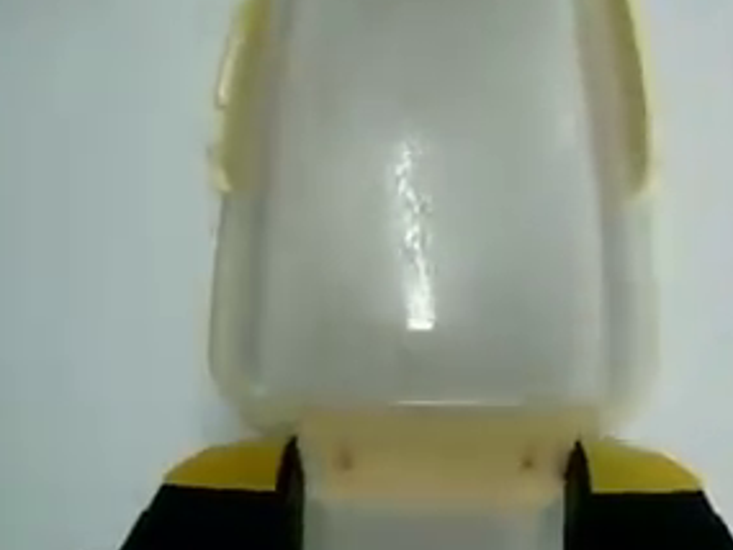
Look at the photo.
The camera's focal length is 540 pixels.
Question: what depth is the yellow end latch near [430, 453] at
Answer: 12.2 centimetres.

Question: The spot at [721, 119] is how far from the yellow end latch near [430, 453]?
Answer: 12.8 centimetres.

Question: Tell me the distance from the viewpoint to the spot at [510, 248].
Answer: 13.0 centimetres.

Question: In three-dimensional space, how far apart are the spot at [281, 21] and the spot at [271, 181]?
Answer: 5.0 centimetres.

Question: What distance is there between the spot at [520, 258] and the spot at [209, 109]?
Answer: 9.7 centimetres.

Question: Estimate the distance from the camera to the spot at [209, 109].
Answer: 14.9 centimetres.

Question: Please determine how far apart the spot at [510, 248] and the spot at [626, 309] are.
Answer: 3.4 centimetres.

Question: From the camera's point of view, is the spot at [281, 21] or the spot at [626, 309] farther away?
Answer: The spot at [281, 21].

